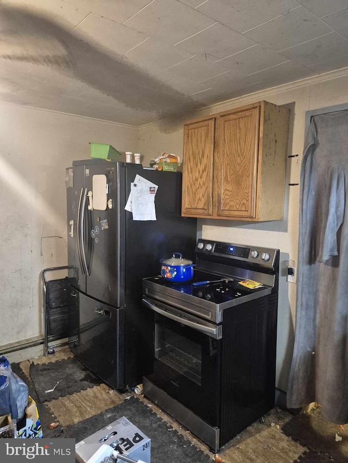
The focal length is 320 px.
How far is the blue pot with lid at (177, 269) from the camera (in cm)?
239.8
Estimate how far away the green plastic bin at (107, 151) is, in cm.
277.7
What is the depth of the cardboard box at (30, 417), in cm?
147.9
